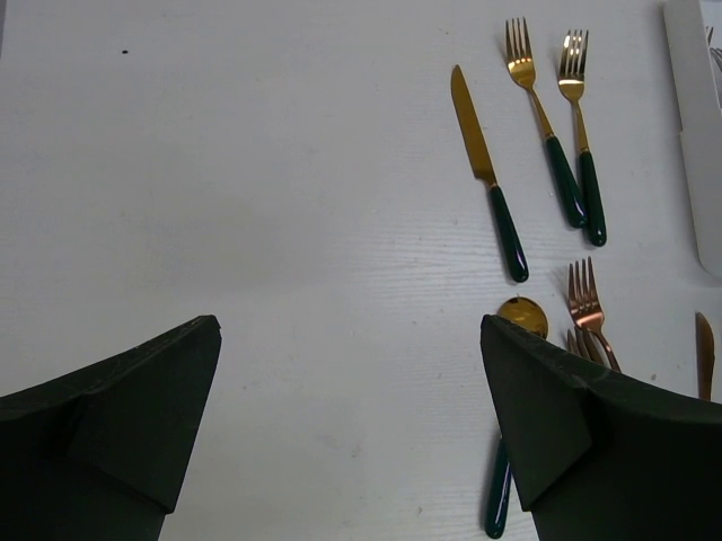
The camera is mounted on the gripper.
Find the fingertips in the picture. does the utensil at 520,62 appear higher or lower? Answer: higher
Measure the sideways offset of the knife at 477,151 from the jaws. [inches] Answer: 4.1 to the right
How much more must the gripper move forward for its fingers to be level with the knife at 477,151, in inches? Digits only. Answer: 9.3
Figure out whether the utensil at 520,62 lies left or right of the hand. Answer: right
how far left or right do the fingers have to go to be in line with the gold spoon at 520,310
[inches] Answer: 5.2 to the right
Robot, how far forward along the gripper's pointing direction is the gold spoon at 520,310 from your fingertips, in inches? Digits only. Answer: 4.7
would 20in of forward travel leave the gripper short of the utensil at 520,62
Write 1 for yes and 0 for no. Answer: 0
